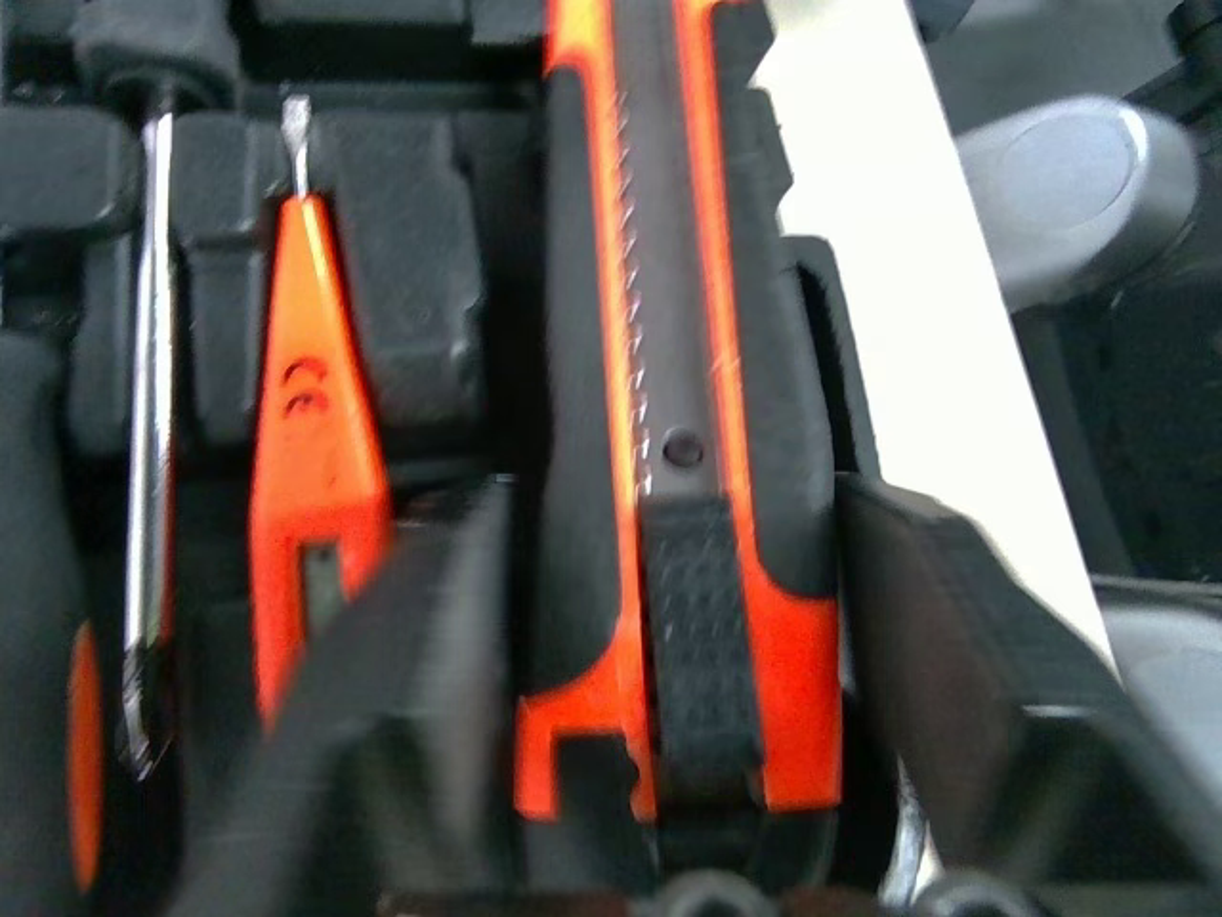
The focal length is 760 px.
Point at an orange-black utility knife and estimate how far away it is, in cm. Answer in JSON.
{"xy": [684, 619], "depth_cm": 8.4}
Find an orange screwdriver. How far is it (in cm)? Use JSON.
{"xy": [319, 491], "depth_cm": 9.7}
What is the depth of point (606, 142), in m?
0.102
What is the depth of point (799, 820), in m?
0.082
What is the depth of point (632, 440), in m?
0.092
